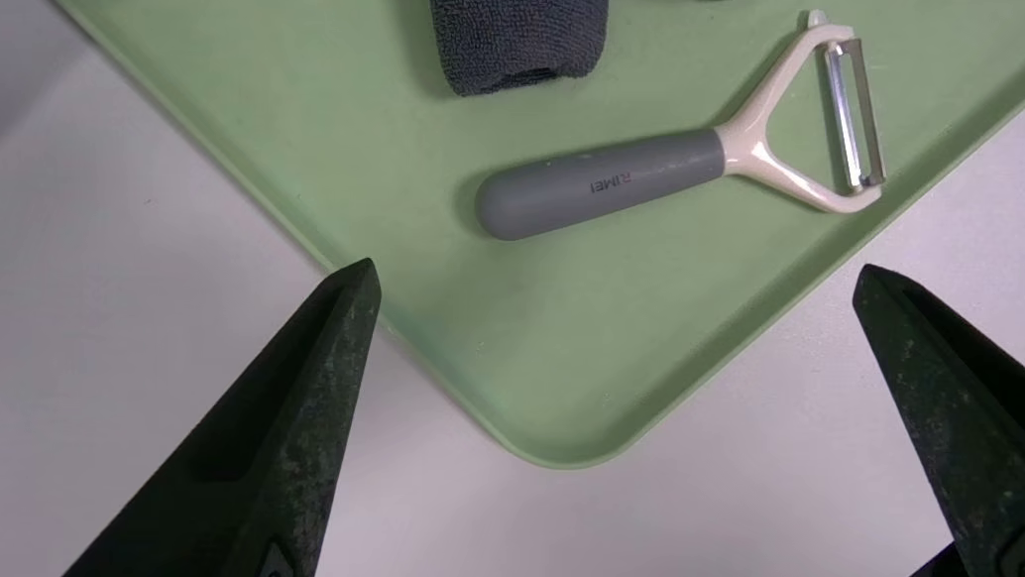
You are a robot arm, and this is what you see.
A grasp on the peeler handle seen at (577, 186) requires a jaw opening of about 21 mm.
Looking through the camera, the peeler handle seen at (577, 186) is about 209 mm away.
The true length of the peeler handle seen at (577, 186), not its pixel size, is 85 mm.
